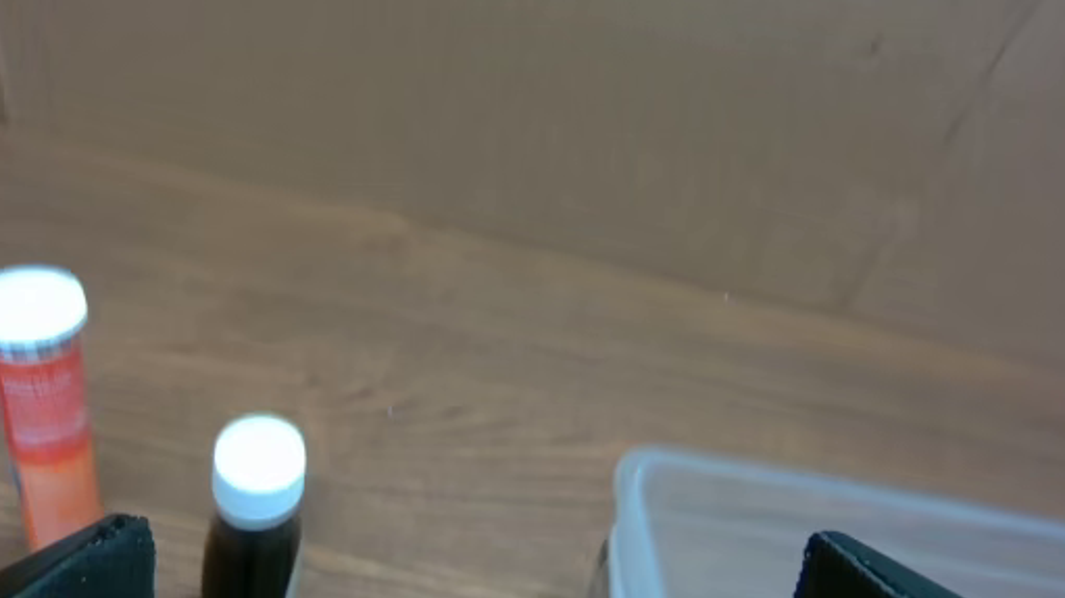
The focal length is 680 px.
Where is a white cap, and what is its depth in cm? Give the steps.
Location: (259, 469)
Edges: (259, 415), (259, 528)
Span in the image = 528 − 415 = 113 px
Real span ≈ 3.9 cm
Depth = focal length × real span ÷ span in the image = 680 × 3.9 ÷ 113 = 23.5 cm
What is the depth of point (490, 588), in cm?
33.1
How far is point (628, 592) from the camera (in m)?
0.248
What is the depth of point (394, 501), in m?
0.362
